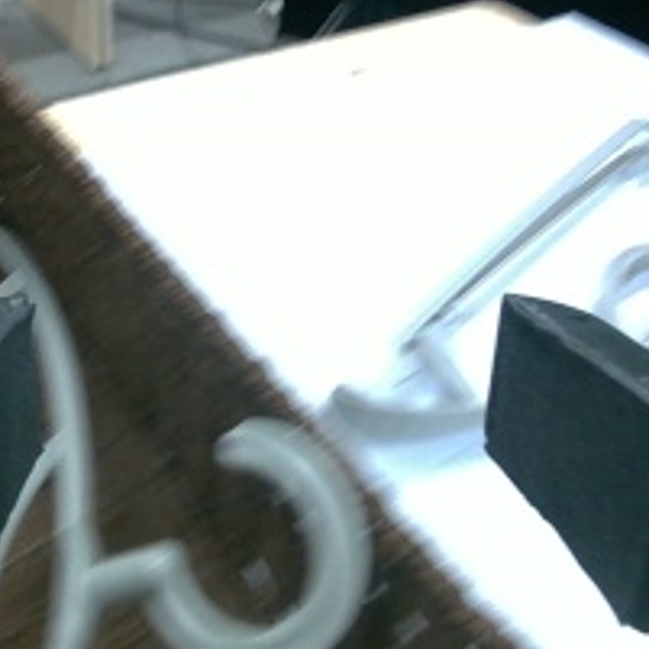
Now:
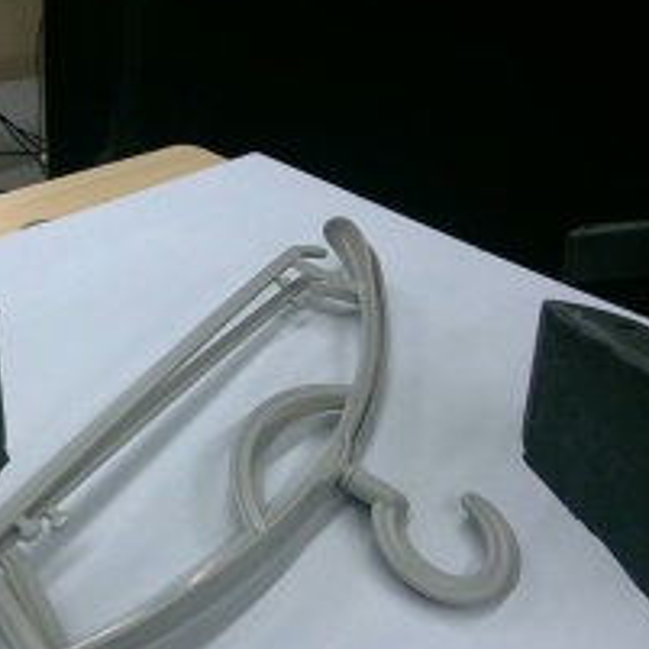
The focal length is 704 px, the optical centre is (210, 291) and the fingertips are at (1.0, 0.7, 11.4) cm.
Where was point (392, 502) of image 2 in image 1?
out of view
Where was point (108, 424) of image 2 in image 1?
[500, 249]
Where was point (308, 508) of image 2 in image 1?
out of view
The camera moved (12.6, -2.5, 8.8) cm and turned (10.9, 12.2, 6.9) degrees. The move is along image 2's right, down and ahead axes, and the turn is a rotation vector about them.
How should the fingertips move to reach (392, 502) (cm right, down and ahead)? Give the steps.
In image 1: out of view, so can't triangulate
Depth by eye ≈ 33.4 cm
Right of the camera = (x - centre x) * depth / focal length = (392 - 210) * 33.4 / 704 = 8.6 cm
Down from the camera = (y - centre y) * depth / focal length = (502 - 291) * 33.4 / 704 = 10.0 cm
From the fingertips = (right, down, depth) - fingertips = (8.6, 10.0, 33.4) - (1.0, 0.7, 11.4) = (7.6, 9.3, 22.0) cm
Is that point where the fingertips would close? no
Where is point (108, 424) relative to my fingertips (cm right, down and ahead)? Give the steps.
In image 1: (500, 249)
Lens distortion: small
With the camera's turn undone = (500, 249) rotated by (-10.9, -12.2, -6.9) degrees = (338, 358)
Parallax in x = 338 - 108 = 230 px
Pixels from centre = 338 - 210 = 128 px
Depth = (focal length * move right - pixels from centre * move ahead) / parallax = (704 * 12.6 - 128 * 8.8) / 230 = (8870.4 - 1126.4) / 230 = 7744 / 230 = 33.7 cm
Right of the camera = (x - centre x) * depth / focal length = (108 - 210) * 33.7 / 704 = -4.9 cm
Down from the camera = (y - centre y) * depth / focal length = (424 - 291) * 33.7 / 704 = 6.4 cm
From the fingertips = (right, down, depth) - fingertips = (-4.9, 6.4, 33.7) - (1.0, 0.7, 11.4) = (-5.9, 5.7, 22.3) cm
Is that point where the fingertips would close? no
